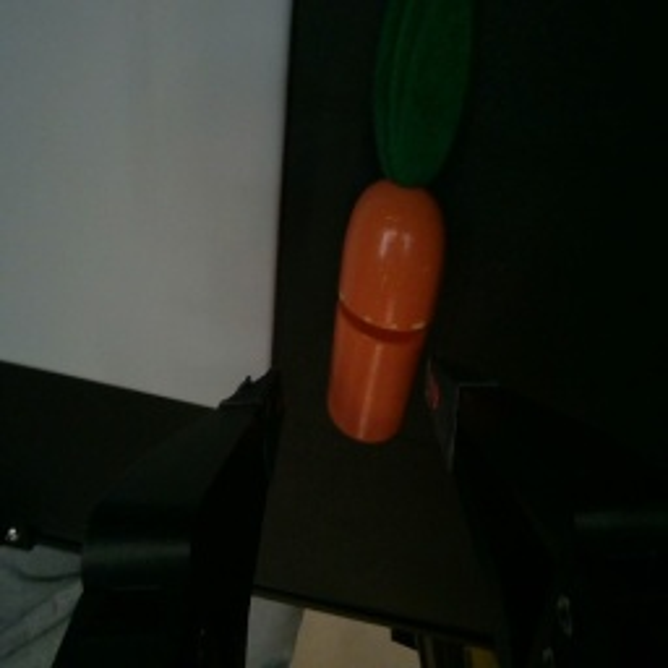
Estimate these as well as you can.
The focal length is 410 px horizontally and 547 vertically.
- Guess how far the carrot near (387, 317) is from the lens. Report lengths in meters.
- Around 0.143 m.
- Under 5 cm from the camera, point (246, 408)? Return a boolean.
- False
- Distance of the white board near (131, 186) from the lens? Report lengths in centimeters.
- Somewhere near 16.6 cm.
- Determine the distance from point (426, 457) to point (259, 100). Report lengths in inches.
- ~5.3 in
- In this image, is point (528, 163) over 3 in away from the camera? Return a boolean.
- True
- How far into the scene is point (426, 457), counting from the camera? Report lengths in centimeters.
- The camera is 19.2 cm from point (426, 457).
